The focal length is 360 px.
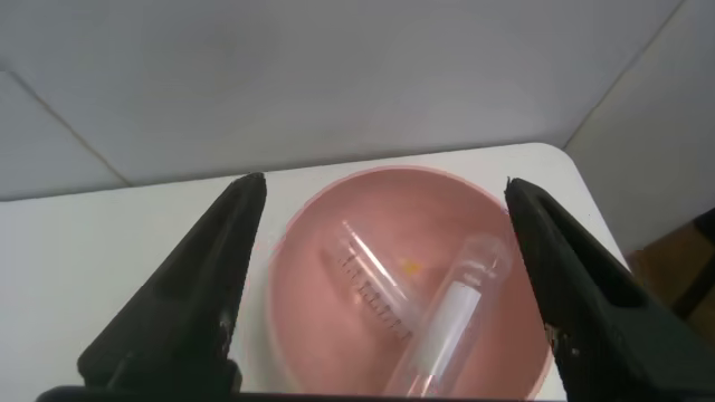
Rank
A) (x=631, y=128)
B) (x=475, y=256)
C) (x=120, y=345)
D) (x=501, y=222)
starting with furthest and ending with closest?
(x=631, y=128)
(x=475, y=256)
(x=501, y=222)
(x=120, y=345)

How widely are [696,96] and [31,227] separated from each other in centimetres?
56.0

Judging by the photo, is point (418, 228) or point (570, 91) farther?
point (570, 91)

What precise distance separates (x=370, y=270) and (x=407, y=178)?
0.068 meters

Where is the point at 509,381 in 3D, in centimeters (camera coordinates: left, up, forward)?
(-7.8, -8.9, 18.1)

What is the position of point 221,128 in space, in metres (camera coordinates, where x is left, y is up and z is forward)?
(0.097, 0.056, 0.265)

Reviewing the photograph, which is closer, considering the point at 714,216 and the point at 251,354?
the point at 251,354

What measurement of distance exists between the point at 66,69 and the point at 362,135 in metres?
0.193

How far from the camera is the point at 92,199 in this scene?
0.984 ft

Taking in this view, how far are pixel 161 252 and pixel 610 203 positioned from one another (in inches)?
21.11

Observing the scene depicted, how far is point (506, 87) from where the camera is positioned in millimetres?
266

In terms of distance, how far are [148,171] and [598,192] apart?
494mm

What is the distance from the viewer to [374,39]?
217mm

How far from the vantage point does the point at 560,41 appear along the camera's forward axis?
0.234 meters

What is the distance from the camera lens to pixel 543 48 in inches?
9.38

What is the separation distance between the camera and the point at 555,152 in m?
0.325

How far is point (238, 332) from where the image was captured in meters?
0.248

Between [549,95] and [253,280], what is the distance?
0.265 m

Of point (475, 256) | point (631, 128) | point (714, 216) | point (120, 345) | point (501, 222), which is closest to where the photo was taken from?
point (120, 345)

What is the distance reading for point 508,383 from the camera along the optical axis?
0.181 m

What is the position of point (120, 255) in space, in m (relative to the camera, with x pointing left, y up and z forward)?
(0.180, -0.038, 0.276)

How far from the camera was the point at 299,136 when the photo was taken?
0.928ft
